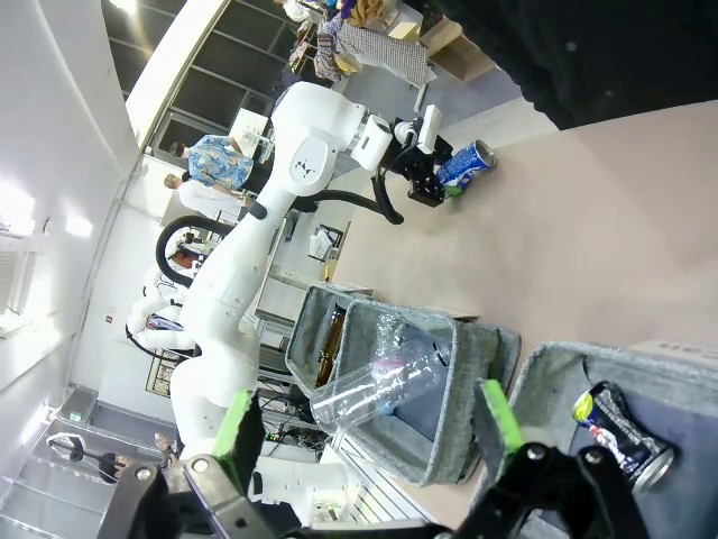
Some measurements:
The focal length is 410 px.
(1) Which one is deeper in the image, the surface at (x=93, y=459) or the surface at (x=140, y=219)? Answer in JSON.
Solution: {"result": "surface at (x=140, y=219)"}
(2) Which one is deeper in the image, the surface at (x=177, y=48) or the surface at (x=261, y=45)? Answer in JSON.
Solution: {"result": "surface at (x=261, y=45)"}
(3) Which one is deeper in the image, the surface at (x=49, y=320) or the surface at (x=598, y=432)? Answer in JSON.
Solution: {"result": "surface at (x=49, y=320)"}
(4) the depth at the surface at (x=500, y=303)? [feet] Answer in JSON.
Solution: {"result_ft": 1.8}
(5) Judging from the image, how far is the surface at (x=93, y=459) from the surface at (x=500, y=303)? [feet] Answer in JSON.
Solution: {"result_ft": 8.5}
